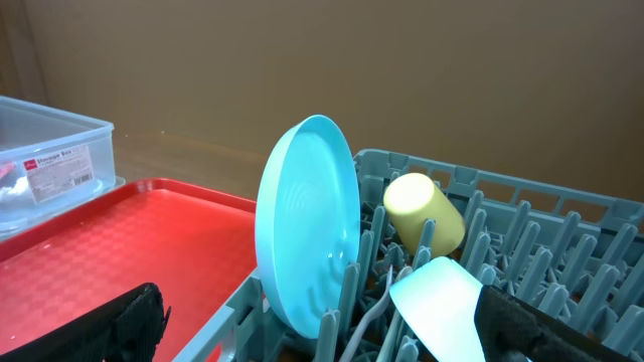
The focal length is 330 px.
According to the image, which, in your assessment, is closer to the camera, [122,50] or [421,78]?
[421,78]

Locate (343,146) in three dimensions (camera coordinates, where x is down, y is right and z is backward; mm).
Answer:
(-34, 24, -327)

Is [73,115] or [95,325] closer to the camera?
[95,325]

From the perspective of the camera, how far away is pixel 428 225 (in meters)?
0.323

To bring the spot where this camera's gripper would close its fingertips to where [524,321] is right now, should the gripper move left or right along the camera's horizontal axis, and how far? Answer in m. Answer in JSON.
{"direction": "right", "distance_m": 0.047}

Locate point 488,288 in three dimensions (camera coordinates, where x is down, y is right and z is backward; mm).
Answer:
(30, 47, -89)

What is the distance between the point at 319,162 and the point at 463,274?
15.9cm

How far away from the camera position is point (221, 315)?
0.635 feet

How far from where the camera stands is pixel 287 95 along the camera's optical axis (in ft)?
2.093

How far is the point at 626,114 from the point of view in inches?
18.03

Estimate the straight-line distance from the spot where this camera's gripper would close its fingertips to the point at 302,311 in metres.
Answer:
0.190

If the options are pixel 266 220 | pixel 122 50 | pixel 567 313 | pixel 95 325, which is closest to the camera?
pixel 95 325

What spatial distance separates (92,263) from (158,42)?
52.2cm

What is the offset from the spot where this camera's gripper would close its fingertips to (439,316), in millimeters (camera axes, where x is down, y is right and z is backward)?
(52, 77, -112)

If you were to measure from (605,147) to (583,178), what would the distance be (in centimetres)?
5.4

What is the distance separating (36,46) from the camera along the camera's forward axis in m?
0.831

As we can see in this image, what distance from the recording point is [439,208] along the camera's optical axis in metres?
0.338

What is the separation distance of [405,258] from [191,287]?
238 millimetres

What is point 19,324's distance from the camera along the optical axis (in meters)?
0.286

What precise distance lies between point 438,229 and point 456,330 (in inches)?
6.09

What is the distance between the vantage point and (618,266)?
0.381 m

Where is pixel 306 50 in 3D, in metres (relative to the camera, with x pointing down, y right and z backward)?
(-0.235, -0.023, -0.591)

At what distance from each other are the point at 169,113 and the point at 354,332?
68.1 centimetres

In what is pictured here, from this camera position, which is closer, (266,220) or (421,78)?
(266,220)

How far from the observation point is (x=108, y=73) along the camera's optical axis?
0.779m

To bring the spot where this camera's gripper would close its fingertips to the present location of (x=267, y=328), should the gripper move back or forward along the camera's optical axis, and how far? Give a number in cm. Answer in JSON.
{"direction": "forward", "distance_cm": 14.8}

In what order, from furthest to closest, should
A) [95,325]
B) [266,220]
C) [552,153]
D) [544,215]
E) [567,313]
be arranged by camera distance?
1. [552,153]
2. [544,215]
3. [567,313]
4. [266,220]
5. [95,325]
